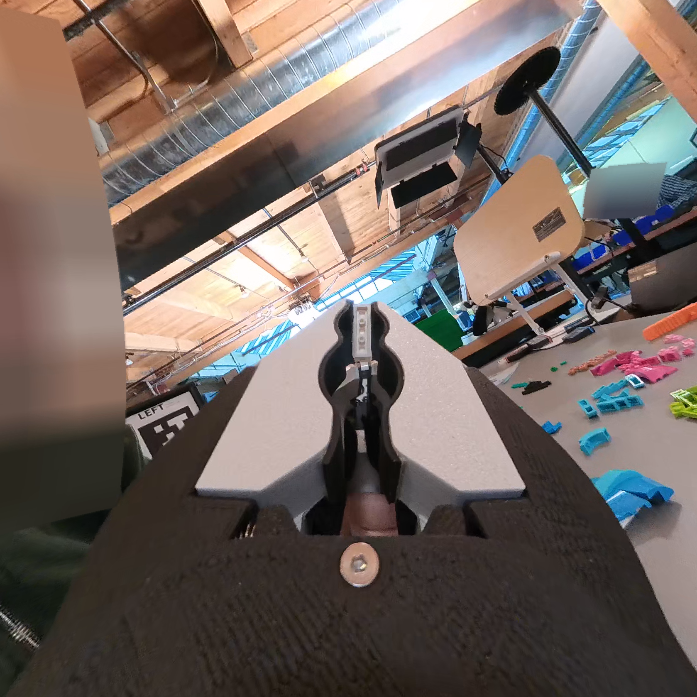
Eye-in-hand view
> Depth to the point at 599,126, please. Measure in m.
~4.45m
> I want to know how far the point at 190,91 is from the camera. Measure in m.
~2.42m
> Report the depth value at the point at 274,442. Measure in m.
~0.08m
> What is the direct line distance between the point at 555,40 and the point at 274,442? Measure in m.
~5.16m
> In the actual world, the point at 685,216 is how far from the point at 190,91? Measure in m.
~3.23m
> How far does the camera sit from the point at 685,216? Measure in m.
~1.60m
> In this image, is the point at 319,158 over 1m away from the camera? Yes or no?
yes
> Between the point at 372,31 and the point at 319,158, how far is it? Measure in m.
~0.86m
